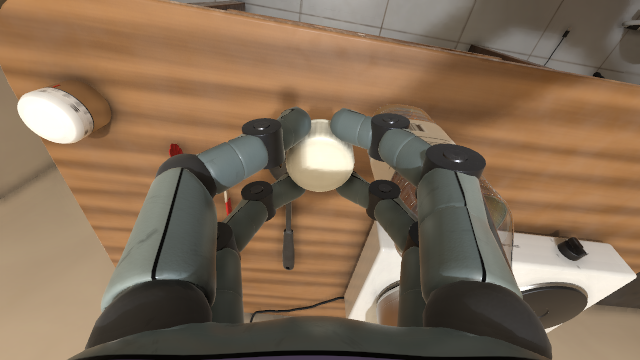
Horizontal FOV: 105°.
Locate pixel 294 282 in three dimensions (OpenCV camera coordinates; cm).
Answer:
(-5.9, 23.9, 57.7)

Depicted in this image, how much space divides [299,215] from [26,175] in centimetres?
118.1

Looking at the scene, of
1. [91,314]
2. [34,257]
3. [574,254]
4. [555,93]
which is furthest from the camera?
[34,257]

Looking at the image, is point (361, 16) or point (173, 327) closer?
point (173, 327)

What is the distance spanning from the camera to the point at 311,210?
439 mm

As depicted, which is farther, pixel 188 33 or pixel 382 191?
pixel 188 33

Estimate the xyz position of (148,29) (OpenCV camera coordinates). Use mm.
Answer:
(-191, -168, 276)

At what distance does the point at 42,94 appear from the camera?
10.50 inches

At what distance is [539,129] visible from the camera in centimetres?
34.4

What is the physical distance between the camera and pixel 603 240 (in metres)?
0.481

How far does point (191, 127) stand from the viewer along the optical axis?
0.346 metres

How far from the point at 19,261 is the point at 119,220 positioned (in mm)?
566

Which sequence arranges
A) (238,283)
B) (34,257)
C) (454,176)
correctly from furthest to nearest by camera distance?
(34,257) → (238,283) → (454,176)

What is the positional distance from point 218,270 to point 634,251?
0.796m

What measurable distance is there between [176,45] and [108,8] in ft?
0.230

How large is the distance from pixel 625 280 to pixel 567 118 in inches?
13.31

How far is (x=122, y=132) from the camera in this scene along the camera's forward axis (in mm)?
351

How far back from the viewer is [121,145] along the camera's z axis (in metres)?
0.364

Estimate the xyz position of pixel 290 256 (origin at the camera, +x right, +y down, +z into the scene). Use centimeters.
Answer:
(-5.9, 15.2, 49.2)

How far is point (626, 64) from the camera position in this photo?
981 millimetres

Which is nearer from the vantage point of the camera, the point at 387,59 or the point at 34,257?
the point at 387,59

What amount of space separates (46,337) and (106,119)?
625mm

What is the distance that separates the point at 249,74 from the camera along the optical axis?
303 mm
